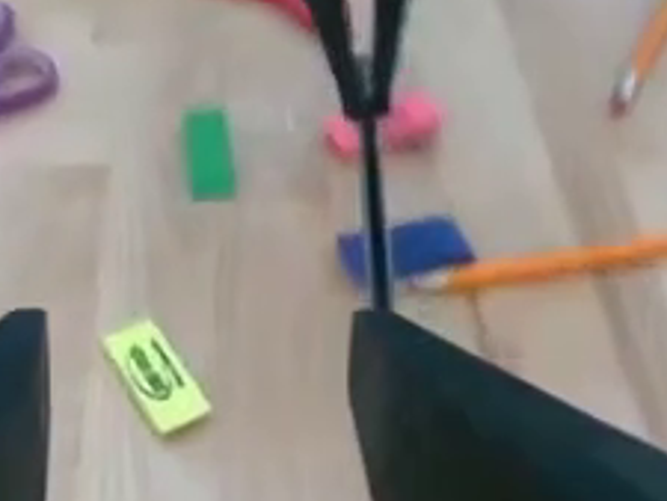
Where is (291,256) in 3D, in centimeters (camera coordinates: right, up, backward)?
(-1.7, -0.2, -38.3)

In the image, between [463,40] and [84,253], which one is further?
[463,40]

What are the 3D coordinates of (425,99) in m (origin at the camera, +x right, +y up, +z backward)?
(0.038, 0.067, -0.437)

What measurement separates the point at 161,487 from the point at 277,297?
88 millimetres

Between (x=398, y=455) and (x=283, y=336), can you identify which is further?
(x=283, y=336)

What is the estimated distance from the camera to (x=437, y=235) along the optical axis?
390mm

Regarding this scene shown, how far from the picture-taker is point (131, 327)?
1.130ft

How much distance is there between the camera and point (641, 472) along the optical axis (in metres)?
0.07

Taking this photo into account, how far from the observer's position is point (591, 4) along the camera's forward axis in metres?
0.51

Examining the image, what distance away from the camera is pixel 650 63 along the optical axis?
0.48 meters

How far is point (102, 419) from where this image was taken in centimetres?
32.6

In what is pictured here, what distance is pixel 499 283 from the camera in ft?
1.26

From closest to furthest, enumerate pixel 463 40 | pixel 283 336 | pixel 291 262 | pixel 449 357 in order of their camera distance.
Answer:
1. pixel 449 357
2. pixel 283 336
3. pixel 291 262
4. pixel 463 40

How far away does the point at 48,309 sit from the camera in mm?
353

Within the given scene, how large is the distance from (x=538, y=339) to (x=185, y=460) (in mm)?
135

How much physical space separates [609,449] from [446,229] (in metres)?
0.32

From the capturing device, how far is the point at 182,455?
0.32 meters

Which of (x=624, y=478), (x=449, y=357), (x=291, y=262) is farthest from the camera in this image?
(x=291, y=262)

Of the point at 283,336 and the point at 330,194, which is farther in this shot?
the point at 330,194

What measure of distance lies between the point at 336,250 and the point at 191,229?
0.06 metres

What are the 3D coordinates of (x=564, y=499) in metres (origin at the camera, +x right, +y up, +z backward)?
(0.015, -0.017, -0.071)

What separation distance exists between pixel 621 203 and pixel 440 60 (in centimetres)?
10.8

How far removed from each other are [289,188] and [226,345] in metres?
0.08
